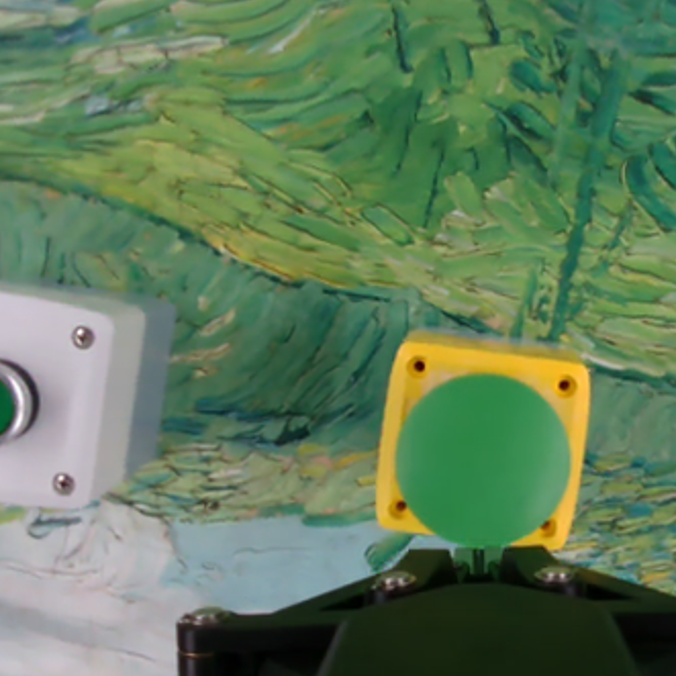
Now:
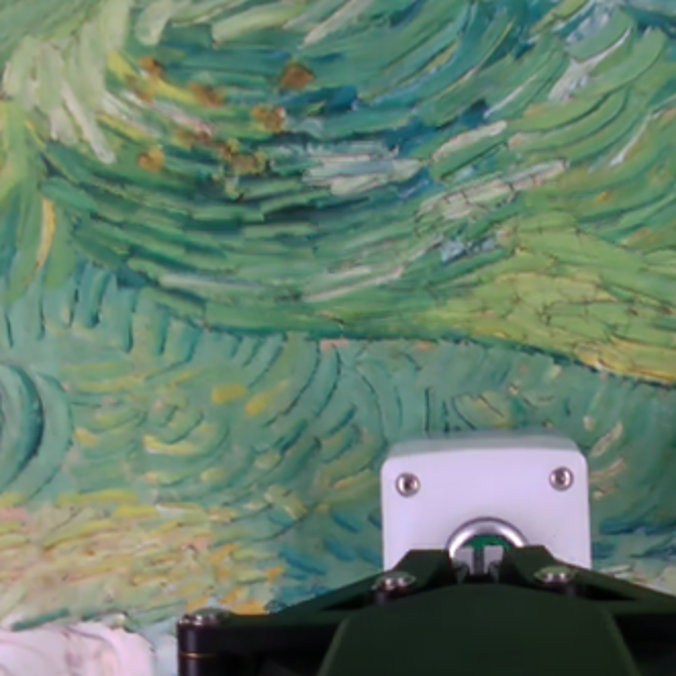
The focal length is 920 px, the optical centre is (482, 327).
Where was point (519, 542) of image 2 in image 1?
[26, 389]
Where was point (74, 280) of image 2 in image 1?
out of view
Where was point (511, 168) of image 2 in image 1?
[169, 35]
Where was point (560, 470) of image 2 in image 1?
[82, 329]
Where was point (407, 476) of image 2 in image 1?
out of view
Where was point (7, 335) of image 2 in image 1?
out of view
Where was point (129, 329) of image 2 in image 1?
out of view
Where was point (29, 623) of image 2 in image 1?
out of view
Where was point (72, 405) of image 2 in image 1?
out of view
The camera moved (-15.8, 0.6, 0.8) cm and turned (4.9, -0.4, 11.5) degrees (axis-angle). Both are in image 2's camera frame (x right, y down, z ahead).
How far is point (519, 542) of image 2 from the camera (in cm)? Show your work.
In image 1: (26, 389)
Lens distortion: small
Corrected for the turn = (26, 389) rotated by (-4.9, 0.4, -11.5) degrees = (57, 558)
Shift in x = 57 − 519 = -462 px
Pixels from centre = 57 − 482 = -425 px
Depth = (focal length × move right − pixels from centre × move ahead) ÷ shift = (920 × (-15.8) − (-425) × 0.8) ÷ (-462) = (-14536 − (-340)) ÷ (-462) = -14196 ÷ (-462) = 30.7 cm
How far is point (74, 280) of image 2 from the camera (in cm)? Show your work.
In image 1: out of view, so can't triangulate
Depth by eye ≈ 38.3 cm
